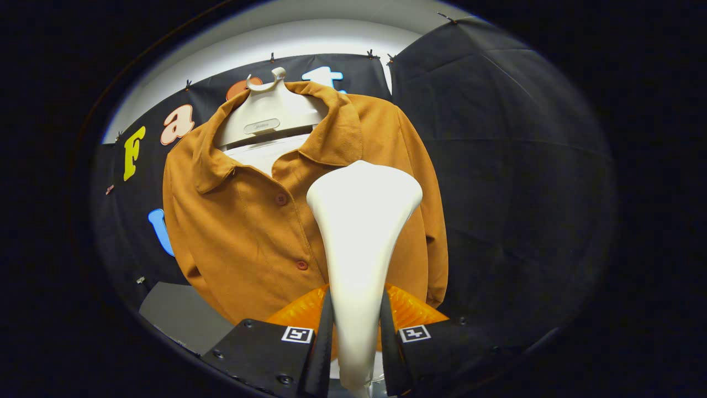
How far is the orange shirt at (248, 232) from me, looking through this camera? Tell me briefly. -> The orange shirt at (248, 232) has a depth from the camera of 19.8 cm.
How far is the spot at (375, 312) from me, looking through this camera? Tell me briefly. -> The spot at (375, 312) has a depth from the camera of 10.4 cm.
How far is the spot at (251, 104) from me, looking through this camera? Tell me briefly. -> The spot at (251, 104) has a depth from the camera of 19.3 cm.
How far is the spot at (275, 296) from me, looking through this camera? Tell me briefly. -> The spot at (275, 296) has a depth from the camera of 20.4 cm.
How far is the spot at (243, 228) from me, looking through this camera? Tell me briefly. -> The spot at (243, 228) has a depth from the camera of 19.7 cm.
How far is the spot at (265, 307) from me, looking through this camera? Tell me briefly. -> The spot at (265, 307) has a depth from the camera of 19.8 cm.
